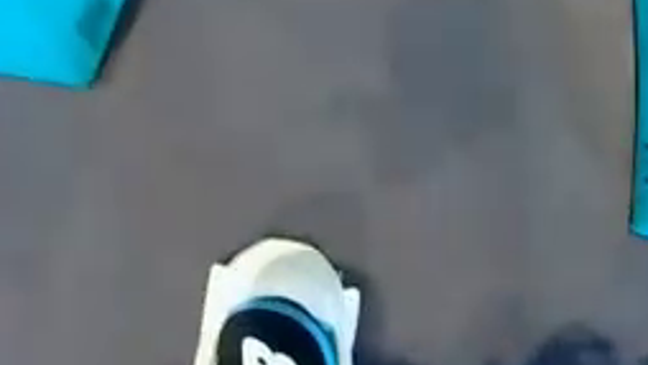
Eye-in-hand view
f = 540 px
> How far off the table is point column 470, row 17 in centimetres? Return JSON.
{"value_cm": 0.0}
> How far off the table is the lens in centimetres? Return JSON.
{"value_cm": 33.8}
